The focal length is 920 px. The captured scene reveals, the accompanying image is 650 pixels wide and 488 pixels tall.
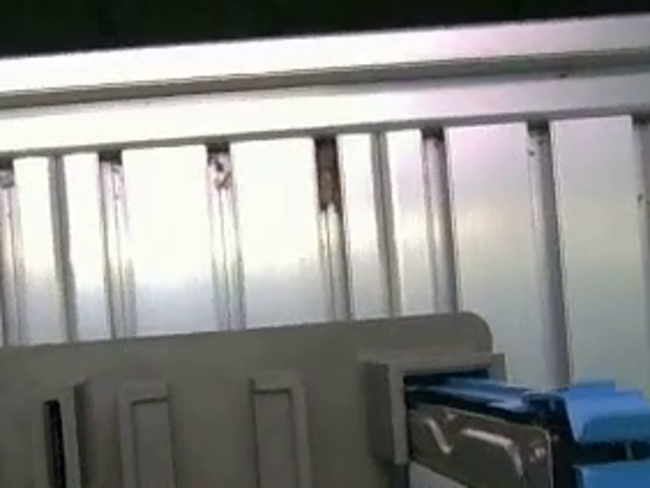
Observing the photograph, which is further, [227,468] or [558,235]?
[558,235]

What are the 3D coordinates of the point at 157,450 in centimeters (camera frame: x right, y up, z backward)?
(-5.8, -7.2, -30.9)

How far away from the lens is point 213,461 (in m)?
0.317

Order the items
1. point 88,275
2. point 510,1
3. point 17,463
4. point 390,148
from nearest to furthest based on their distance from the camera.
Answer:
point 17,463, point 88,275, point 390,148, point 510,1

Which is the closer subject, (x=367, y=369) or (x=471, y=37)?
(x=367, y=369)

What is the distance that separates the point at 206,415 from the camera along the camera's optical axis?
31.9 centimetres

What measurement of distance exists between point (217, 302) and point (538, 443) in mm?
167

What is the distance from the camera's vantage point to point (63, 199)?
0.331 m

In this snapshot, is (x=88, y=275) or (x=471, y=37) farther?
(x=471, y=37)

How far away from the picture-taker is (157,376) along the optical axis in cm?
31.8

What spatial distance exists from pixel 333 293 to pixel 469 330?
51mm

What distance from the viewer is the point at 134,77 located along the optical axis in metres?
0.338

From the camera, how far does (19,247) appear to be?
326 mm

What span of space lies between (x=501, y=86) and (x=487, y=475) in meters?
0.180

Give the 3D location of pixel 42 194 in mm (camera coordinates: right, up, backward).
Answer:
(-103, 18, -329)

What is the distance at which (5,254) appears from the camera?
330 mm

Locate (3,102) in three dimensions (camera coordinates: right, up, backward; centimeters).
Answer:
(-11.9, 5.3, -33.4)

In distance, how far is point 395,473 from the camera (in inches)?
12.60

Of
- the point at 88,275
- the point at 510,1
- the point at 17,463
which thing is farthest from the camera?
the point at 510,1

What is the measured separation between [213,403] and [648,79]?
0.203 m

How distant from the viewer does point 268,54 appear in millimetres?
346

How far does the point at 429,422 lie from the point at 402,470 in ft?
0.158

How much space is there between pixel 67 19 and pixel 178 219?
3.008ft
